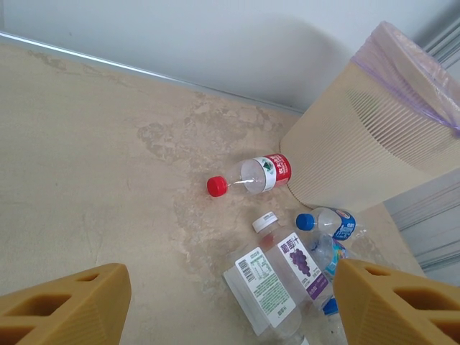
Left or right: where is the red-capped bottle relative to the jaws?
Right
Left or right: where is the bin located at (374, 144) relative to the jaws?
Right
Is the red-capped bottle beyond where the jaws end up after a 20 cm advance along their pointing direction?
Yes
